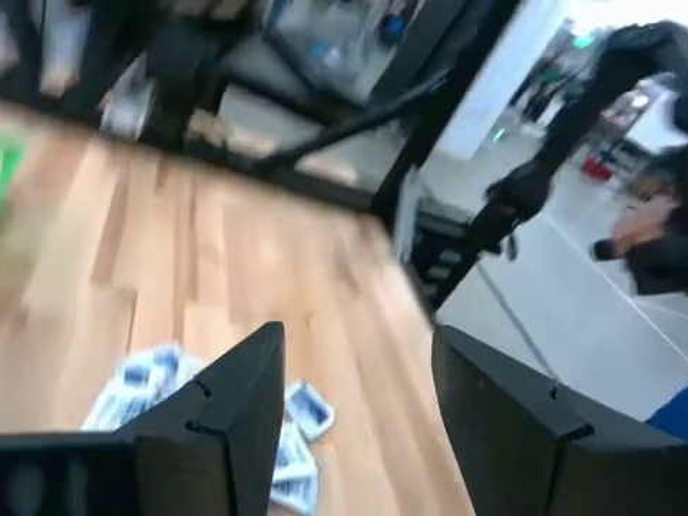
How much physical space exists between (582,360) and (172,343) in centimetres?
256.6

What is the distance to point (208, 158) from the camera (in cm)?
66.2

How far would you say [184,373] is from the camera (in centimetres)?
36.9

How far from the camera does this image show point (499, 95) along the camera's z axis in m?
3.523

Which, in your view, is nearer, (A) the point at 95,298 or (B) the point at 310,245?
(A) the point at 95,298

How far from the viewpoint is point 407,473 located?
1.339 ft

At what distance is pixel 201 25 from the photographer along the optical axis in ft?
0.832

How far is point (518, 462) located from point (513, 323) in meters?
2.606

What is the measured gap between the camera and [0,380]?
0.305m

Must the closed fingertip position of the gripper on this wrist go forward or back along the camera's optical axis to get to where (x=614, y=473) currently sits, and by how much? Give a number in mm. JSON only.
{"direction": "back", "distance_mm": 58}

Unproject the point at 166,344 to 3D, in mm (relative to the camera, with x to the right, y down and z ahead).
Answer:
(-154, 75, 393)

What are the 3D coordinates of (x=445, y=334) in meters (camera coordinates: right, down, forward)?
(0.021, 0.016, 0.100)

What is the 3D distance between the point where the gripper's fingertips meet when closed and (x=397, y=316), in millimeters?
490

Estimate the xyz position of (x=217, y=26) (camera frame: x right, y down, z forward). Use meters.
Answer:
(-0.073, -0.133, 0.262)

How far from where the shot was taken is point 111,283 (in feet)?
1.368

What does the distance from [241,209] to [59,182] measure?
0.708 feet

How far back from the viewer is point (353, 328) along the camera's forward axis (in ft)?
1.743

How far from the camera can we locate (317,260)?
0.609m

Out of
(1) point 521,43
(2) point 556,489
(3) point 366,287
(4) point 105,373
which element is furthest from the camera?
(1) point 521,43

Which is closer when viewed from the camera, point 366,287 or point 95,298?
point 95,298

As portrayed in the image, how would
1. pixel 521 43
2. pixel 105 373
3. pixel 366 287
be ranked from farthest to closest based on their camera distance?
pixel 521 43
pixel 366 287
pixel 105 373

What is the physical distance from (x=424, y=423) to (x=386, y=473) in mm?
85

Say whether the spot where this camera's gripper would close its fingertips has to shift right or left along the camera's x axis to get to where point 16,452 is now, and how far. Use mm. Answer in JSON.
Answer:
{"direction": "left", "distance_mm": 29}

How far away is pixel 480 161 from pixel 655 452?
4099mm

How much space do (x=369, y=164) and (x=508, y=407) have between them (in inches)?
30.27

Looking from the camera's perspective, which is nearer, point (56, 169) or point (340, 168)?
point (56, 169)

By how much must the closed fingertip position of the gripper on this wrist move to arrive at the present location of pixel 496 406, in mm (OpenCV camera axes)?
(20, 4, -34)
